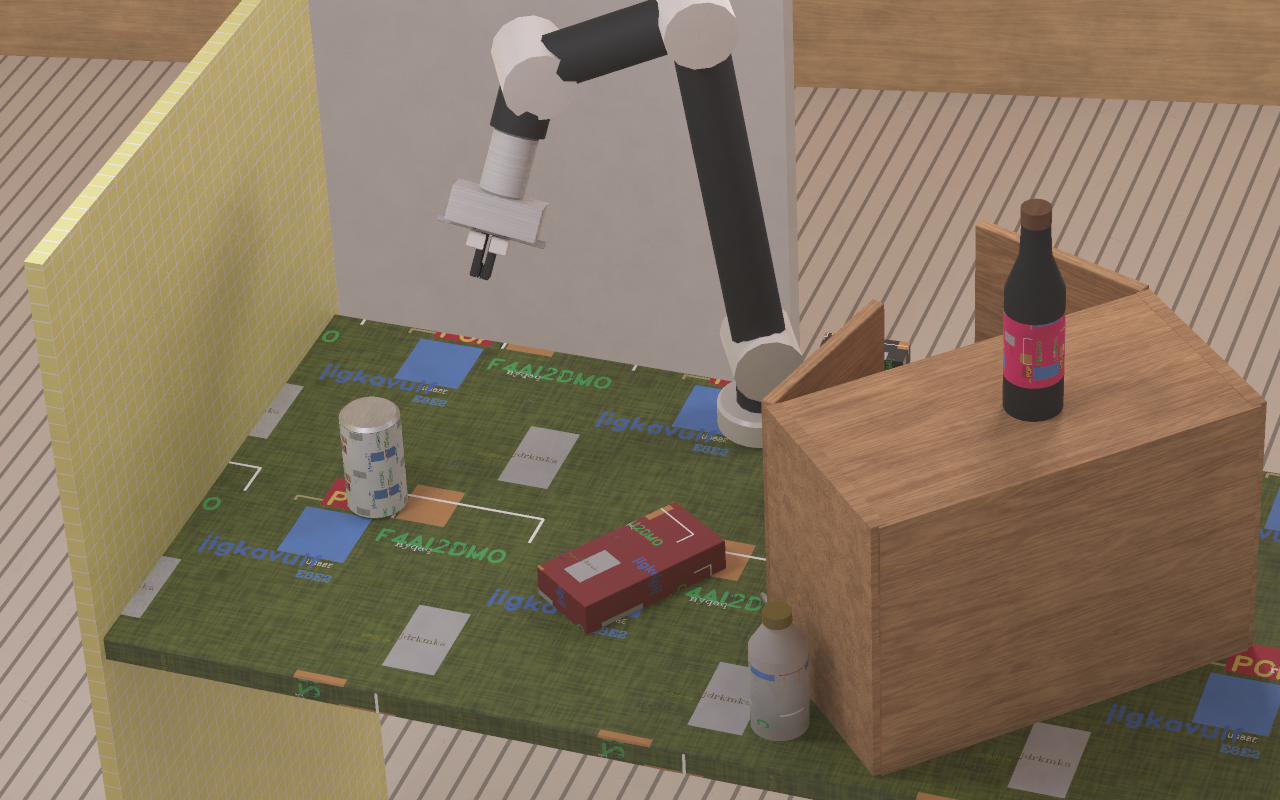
Query: In the real world, how long is the can? I need it in centimeters. Roughly is fine. Don't use digits.
Result: Thirteen centimetres
Query: In the real world, how long is the box near [631, 567]? I need it in centimeters. Roughly is fine. Don't use digits.
Result: Nineteen centimetres
Query: What is the distance between the camera and the box near [631, 567]? I need it in centimeters. Roughly is fine. Don't use digits.
Result: Four hundred thirty-three centimetres
Query: Give your best guess for how wide the can is. I need it in centimeters. Roughly is fine. Don't use digits.
Result: Six centimetres
Query: Hey, how wide's the bottle near [1034, 322]? I need it in centimeters. Roughly is fine. Don't use digits.
Result: Six centimetres
